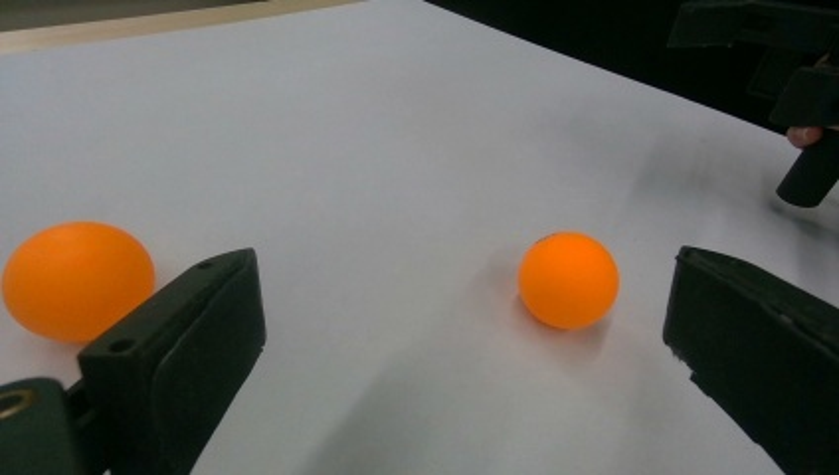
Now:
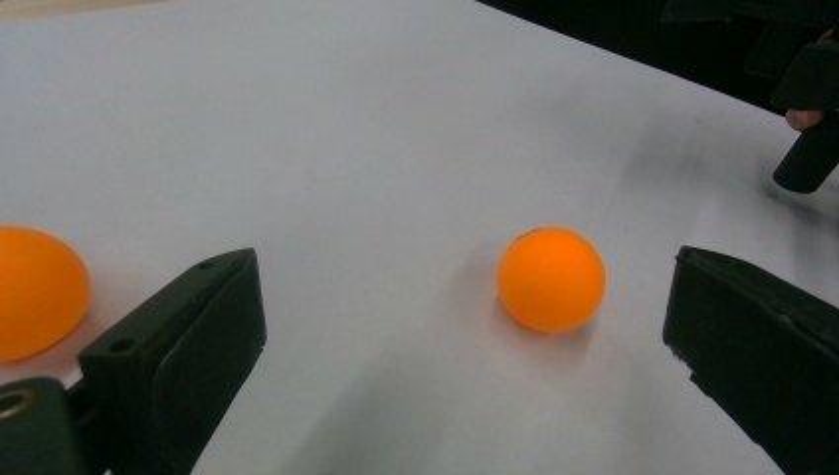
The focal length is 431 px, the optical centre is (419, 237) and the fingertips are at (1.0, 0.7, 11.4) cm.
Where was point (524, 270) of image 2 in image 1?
[543, 272]
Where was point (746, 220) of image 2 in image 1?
[752, 232]
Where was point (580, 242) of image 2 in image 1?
[596, 246]
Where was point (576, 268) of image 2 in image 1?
[592, 270]
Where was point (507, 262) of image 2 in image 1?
[527, 264]
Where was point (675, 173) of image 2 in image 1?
[683, 187]
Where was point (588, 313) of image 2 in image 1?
[603, 312]
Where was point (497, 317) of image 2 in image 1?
[517, 315]
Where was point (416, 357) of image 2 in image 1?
[440, 352]
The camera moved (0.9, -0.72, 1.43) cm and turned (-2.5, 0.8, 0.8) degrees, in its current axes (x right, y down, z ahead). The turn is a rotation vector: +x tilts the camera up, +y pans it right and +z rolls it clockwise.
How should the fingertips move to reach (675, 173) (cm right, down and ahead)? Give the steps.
Same point in image 1: (683, 187)
Lens distortion: small
Corrected for the turn = (683, 187) rotated by (2.5, -0.8, -0.8) degrees = (676, 165)
Shift in y = 165 − 173 = -8 px, too small to triangulate
Depth ≈ 28.1 cm
Right of the camera ≈ 16.8 cm
Down from the camera ≈ -4.3 cm
Offset = (right, down, depth) − fingertips = (16.8, -4.3, 28.1) − (1.0, 0.7, 11.4) = (15.8, -5.0, 16.7) cm
Between the fingers? no
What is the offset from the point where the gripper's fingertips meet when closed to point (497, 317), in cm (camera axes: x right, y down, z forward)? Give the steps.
Same point in image 1: (517, 315)
Lens distortion: small
Corrected for the turn = (517, 315) rotated by (2.5, -0.8, -0.8) degrees = (511, 294)
Shift in y = 294 − 317 = -23 px
Pixels from centre = 294 − 237 = 57 px
Depth = (focal length × move down − pixels from centre × move ahead) / shift = (431 × (-0.72) − 57 × 1.43) / (-23) = (-310.32 − 81.51) / (-23) = -391.83 / (-23) = 17.0 cm
Right of the camera = (x − centre x) × depth / focal length = (497 − 419) × 17.0 / 431 = 3.1 cm
Down from the camera = (y − centre y) × depth / focal length = (317 − 237) × 17.0 / 431 = 3.2 cm
Offset = (right, down, depth) − fingertips = (3.1, 3.2, 17.0) − (1.0, 0.7, 11.4) = (2.1, 2.5, 5.6) cm
Between the fingers? no
